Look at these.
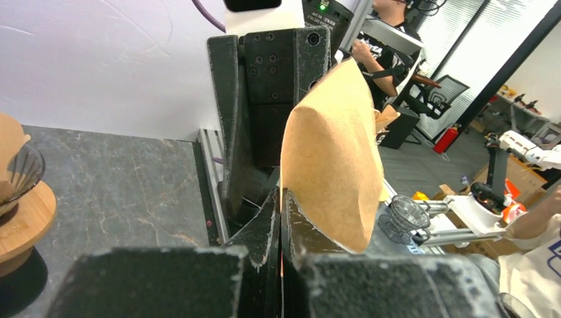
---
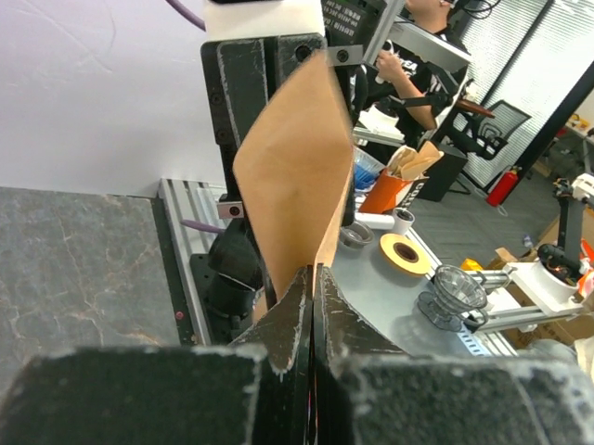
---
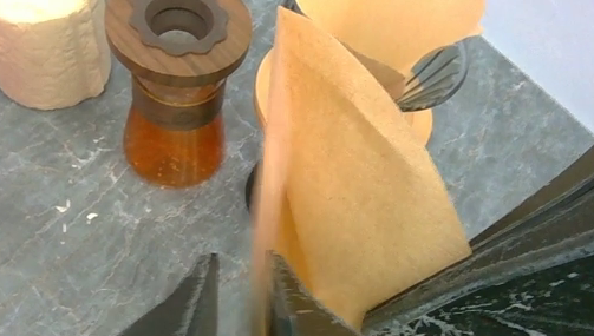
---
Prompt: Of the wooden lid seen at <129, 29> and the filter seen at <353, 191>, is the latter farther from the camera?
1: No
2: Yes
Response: 1

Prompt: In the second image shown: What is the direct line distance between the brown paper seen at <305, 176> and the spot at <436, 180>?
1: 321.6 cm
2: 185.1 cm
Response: 1

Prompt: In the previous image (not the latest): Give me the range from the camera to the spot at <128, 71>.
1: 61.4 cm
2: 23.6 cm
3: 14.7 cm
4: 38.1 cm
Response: 1

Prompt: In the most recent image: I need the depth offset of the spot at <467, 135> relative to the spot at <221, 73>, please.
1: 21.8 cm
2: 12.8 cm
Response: 1

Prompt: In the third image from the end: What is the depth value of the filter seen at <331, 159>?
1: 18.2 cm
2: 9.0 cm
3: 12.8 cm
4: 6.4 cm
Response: 3

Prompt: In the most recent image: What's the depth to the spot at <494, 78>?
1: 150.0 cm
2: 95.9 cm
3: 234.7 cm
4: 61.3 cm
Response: 4

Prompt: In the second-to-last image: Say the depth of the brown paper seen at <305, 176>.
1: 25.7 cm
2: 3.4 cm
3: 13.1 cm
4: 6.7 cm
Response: 3

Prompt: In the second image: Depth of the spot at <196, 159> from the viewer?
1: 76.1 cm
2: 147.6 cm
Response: 1

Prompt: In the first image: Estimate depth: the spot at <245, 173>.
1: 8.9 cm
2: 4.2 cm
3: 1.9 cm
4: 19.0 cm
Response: 4

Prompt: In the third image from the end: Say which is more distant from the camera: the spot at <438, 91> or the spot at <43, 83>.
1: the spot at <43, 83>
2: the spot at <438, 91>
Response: 2

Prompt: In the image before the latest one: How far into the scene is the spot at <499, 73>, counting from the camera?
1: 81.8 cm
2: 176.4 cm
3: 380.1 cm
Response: 3

